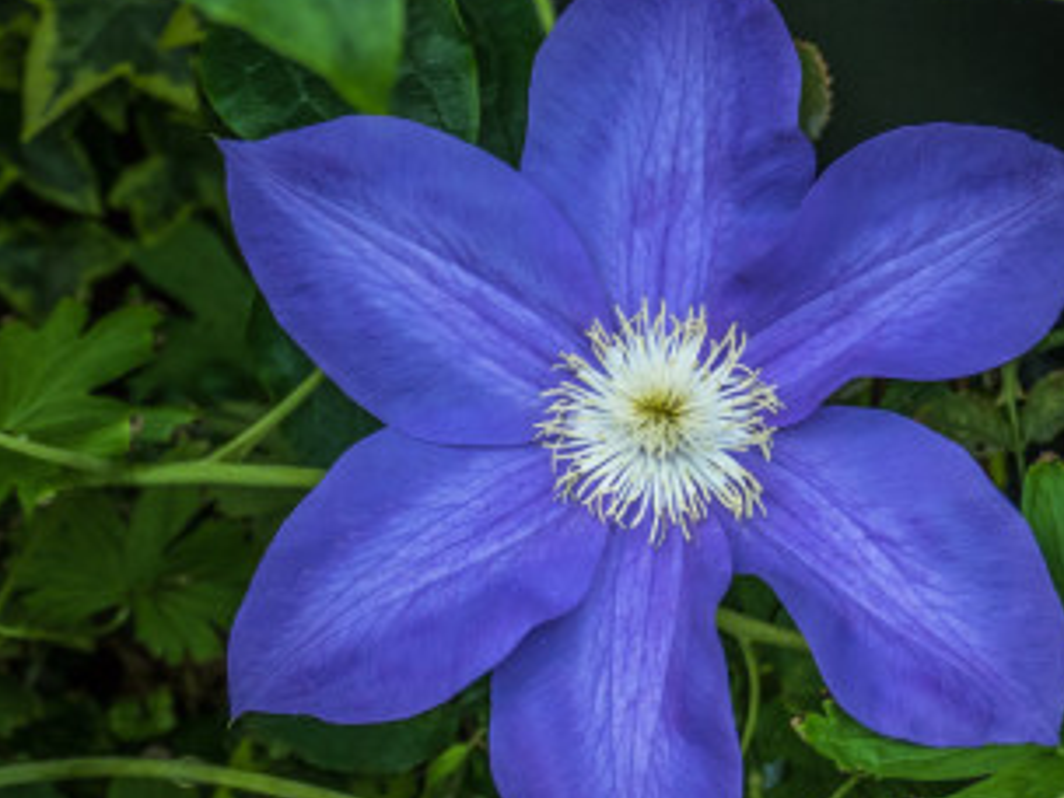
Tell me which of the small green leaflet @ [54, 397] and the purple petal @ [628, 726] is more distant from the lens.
small green leaflet
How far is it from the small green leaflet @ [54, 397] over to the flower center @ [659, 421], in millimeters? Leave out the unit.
109
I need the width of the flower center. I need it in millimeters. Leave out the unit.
34
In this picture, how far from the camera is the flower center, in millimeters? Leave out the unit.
326
